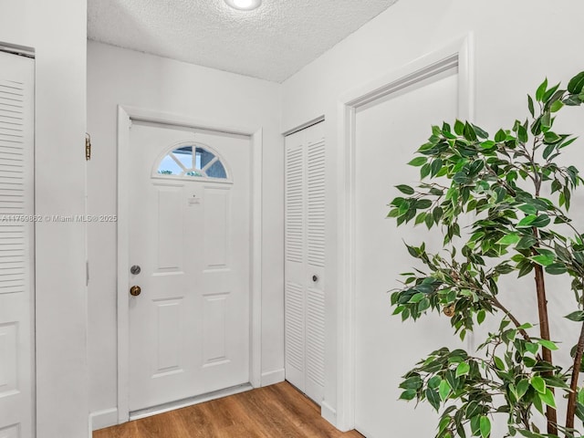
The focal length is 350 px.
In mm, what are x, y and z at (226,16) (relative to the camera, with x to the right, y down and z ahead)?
(-355, -1099, 1920)

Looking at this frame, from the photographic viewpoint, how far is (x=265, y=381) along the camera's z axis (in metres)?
2.73

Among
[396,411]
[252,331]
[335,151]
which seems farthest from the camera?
[252,331]

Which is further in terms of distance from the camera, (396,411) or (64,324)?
(396,411)

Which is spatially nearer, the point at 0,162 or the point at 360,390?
the point at 0,162

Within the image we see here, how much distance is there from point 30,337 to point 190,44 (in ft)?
5.92

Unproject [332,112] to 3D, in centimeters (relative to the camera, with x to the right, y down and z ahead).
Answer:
(26, -68, 225)

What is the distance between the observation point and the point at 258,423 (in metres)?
2.22

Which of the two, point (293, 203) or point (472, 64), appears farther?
point (293, 203)

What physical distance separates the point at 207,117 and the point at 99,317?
4.92ft

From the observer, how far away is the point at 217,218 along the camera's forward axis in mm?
2617

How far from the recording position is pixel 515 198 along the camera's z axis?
31.9 inches

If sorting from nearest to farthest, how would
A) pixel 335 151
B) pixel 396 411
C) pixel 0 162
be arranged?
pixel 0 162 < pixel 396 411 < pixel 335 151

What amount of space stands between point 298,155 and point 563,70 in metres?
1.72

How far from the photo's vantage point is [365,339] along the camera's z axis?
205 centimetres

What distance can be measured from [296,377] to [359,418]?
2.26 feet

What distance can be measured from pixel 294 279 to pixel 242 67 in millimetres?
1608

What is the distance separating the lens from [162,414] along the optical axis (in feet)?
7.65

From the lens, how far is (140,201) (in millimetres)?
2361

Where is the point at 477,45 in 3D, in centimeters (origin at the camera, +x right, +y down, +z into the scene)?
(75, -70, 143)

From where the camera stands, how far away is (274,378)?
277 centimetres

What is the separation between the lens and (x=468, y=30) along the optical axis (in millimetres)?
1457

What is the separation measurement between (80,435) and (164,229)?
1.26 metres
